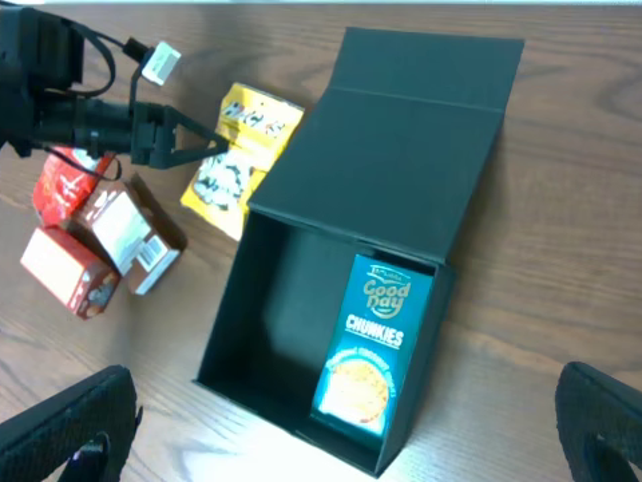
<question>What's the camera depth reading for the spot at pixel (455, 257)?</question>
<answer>The spot at pixel (455, 257) is at a depth of 418 mm.</answer>
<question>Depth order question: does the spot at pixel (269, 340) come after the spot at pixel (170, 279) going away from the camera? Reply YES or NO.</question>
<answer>NO.</answer>
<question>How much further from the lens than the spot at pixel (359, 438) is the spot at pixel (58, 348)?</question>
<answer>The offset in depth of the spot at pixel (58, 348) relative to the spot at pixel (359, 438) is 238 mm.</answer>
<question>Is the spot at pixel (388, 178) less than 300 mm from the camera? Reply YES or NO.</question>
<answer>NO.</answer>
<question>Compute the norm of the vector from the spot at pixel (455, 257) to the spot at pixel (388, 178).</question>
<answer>The distance of the spot at pixel (455, 257) from the spot at pixel (388, 178) is about 102 mm.</answer>
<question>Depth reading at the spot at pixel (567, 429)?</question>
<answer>The spot at pixel (567, 429) has a depth from the camera of 87 mm.</answer>
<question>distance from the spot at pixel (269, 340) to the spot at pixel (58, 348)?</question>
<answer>From the spot at pixel (269, 340) to the spot at pixel (58, 348) it is 348 mm.</answer>
